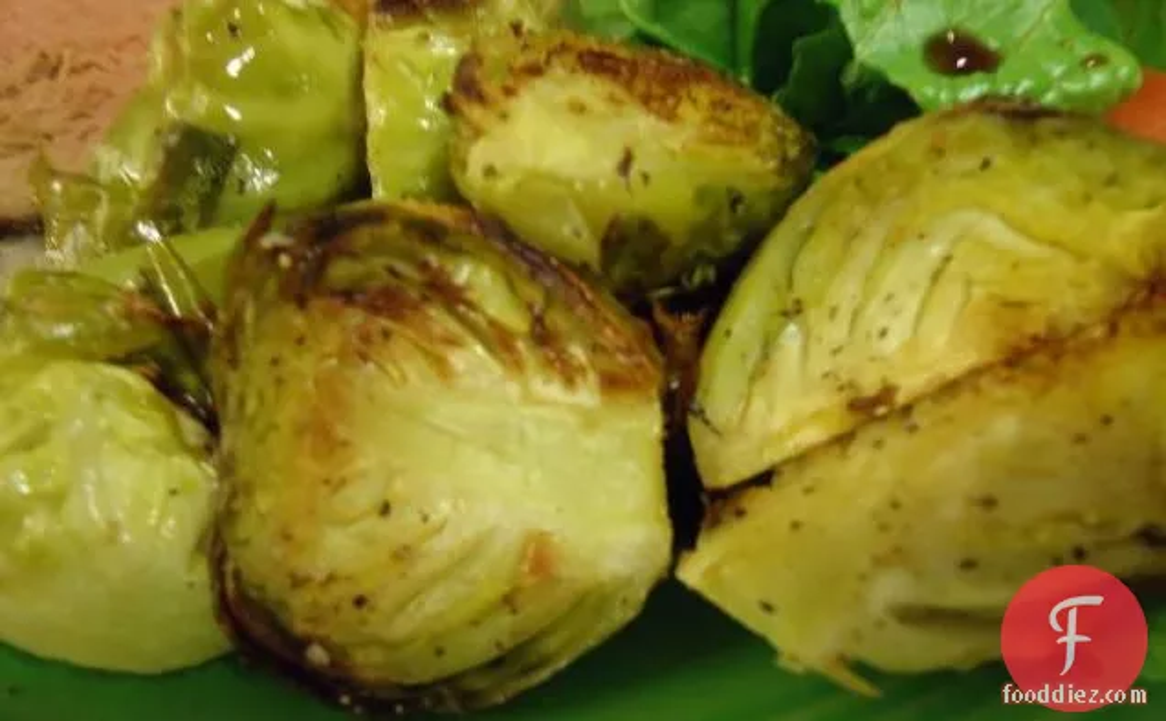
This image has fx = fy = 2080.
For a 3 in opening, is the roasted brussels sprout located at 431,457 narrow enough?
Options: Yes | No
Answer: Yes
